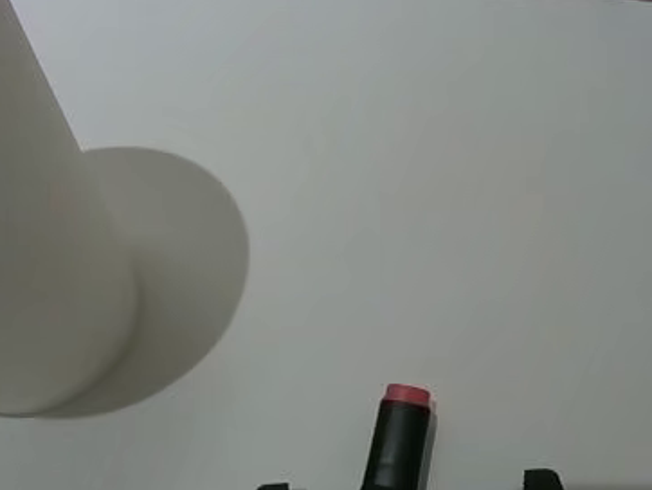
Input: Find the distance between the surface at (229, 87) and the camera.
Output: 243 mm.
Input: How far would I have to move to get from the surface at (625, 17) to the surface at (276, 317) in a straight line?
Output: 156 mm.
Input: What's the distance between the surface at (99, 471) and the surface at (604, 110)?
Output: 182 mm.
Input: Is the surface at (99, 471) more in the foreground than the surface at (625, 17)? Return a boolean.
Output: True
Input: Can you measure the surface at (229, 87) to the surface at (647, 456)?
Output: 170 mm.
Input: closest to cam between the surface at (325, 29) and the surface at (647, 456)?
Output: The surface at (647, 456).
